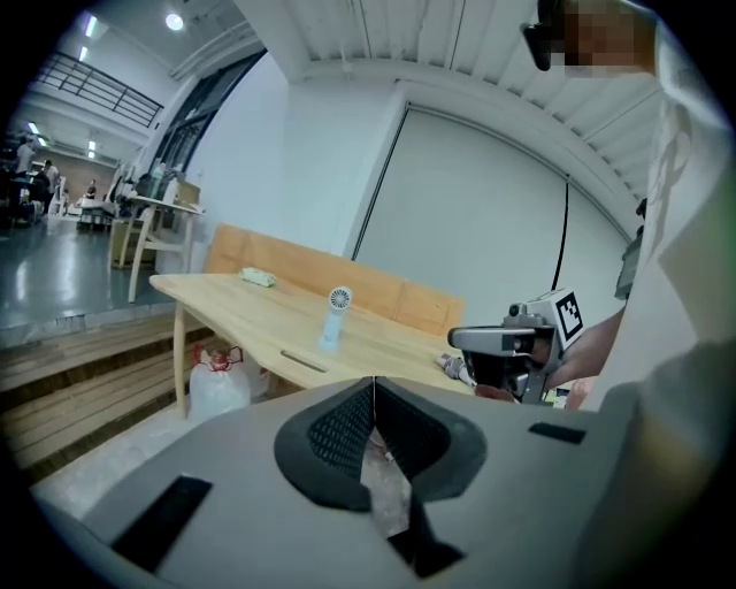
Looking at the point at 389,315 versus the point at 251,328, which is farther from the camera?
the point at 389,315

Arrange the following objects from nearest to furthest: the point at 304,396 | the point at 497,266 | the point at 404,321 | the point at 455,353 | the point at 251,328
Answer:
the point at 304,396, the point at 251,328, the point at 455,353, the point at 404,321, the point at 497,266

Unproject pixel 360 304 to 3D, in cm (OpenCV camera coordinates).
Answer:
(-5.9, 7.0, 108.8)

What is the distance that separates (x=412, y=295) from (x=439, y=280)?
37.6cm

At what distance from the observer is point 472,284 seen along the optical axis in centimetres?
125.7

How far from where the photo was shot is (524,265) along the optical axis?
1.178 m

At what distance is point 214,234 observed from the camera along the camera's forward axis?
1173 millimetres

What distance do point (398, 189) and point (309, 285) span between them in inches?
40.45

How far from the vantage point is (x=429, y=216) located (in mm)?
1263

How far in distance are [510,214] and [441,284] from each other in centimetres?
88.2

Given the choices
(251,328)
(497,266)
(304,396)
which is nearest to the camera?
(304,396)

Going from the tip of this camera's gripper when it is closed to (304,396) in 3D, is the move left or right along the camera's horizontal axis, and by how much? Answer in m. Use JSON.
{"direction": "left", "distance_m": 0.042}

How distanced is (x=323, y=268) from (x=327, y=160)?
0.833 meters

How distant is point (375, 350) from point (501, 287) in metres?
1.272

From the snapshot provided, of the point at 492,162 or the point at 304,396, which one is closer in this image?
the point at 304,396

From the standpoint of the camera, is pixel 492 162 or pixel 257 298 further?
pixel 492 162

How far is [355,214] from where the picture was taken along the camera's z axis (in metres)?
1.106

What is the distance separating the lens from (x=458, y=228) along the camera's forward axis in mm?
1239

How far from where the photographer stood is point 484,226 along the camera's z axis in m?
1.206

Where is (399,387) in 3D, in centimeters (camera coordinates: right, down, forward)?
(1.7, 5.4, 9.2)

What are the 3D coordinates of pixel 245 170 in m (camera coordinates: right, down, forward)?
(-1.130, -1.115, 1.185)

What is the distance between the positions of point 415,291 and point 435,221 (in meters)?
0.630

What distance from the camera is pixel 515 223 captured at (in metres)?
1.162

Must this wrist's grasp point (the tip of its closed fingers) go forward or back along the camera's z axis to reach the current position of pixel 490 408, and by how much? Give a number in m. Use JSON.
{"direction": "back", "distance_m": 0.054}

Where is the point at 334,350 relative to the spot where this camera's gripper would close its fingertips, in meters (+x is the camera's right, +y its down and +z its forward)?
(-0.109, 0.109, 0.363)

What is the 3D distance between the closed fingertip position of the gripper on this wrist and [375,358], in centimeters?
42.1

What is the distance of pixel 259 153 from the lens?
1160mm
